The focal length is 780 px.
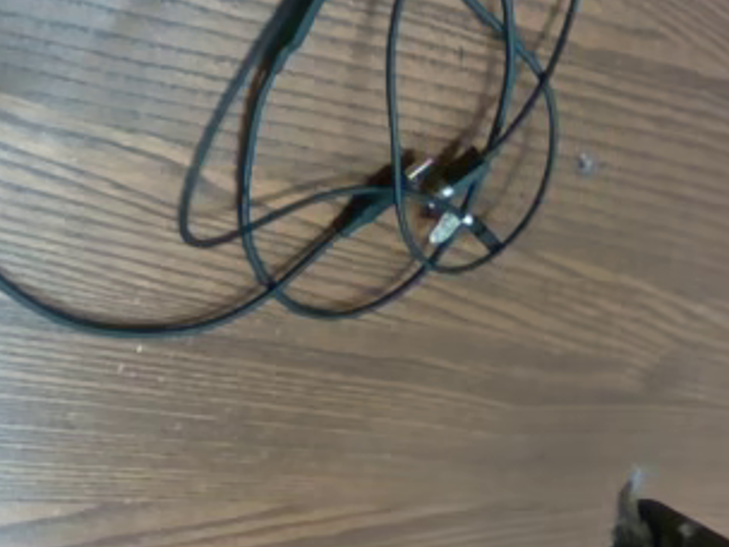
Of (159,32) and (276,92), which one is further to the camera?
(276,92)

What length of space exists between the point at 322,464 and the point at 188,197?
17.5 centimetres

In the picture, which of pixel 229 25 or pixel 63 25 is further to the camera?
pixel 229 25

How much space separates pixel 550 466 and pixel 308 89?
330mm

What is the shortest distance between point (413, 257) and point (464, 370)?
0.09 meters

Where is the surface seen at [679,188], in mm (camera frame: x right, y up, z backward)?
(174, 49, -470)

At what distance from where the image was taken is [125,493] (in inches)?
13.38

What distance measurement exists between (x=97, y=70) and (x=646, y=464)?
499 mm

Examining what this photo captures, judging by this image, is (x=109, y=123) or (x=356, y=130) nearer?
(x=109, y=123)

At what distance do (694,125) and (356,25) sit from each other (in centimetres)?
23.3

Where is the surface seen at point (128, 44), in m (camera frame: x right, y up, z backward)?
(-0.080, 0.078, -0.253)

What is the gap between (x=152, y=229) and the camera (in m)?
0.29

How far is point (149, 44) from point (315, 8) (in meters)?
0.06

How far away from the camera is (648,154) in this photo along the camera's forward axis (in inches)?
17.30

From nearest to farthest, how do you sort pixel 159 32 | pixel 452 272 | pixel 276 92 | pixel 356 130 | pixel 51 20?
pixel 51 20, pixel 159 32, pixel 276 92, pixel 356 130, pixel 452 272

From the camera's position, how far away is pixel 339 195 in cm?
32.9

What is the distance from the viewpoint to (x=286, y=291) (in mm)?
341

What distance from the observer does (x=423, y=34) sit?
32.2 cm

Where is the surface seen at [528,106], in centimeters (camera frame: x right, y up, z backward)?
(7.2, 7.6, -36.7)

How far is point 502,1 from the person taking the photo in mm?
336

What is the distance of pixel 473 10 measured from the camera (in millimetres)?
331

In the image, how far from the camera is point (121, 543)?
1.153ft

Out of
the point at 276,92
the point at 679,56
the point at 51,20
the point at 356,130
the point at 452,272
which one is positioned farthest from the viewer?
the point at 679,56
